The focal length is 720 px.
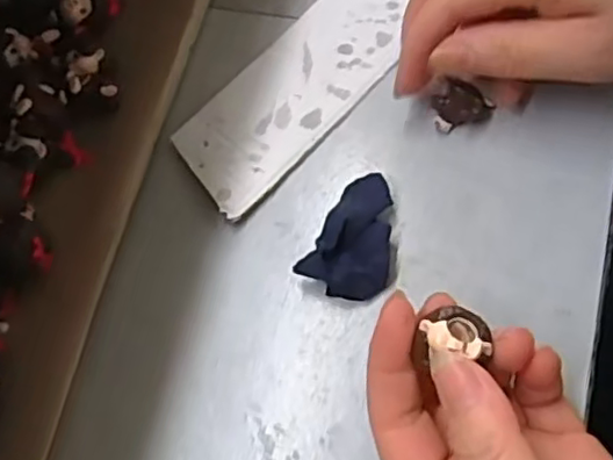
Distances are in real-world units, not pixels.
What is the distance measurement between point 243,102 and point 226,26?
0.160ft

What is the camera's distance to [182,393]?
29.3 centimetres

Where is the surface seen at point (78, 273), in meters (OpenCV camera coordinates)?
(-0.097, 0.019, 0.314)

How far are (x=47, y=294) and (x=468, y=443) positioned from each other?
0.19 m

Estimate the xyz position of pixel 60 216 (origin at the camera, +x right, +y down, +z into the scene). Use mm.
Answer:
(-106, -6, 319)

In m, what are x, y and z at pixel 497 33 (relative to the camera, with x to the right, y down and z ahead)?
(0.076, -0.078, 0.279)

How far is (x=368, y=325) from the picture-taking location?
0.29 m

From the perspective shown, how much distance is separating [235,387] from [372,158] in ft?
0.38

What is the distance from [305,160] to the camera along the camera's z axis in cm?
32.6

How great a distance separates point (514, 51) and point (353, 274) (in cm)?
10.9

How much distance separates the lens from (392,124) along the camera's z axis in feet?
1.08

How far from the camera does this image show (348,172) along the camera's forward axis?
32.1 centimetres

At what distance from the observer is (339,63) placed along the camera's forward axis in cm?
34.4

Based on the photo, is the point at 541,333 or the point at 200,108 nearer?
the point at 541,333

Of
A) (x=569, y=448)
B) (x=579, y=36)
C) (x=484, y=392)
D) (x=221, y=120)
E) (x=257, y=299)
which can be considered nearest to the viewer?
(x=484, y=392)

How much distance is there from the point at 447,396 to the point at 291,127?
0.16 metres

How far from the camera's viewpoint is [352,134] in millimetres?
329

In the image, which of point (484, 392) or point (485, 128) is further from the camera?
point (485, 128)

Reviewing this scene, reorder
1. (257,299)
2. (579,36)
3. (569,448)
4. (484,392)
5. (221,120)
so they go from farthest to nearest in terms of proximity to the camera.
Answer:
(221,120) → (257,299) → (579,36) → (569,448) → (484,392)

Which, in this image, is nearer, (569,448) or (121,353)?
(569,448)

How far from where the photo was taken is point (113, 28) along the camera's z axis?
35.2 centimetres

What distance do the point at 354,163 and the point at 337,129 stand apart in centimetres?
1.9

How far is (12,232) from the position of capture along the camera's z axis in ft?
0.99
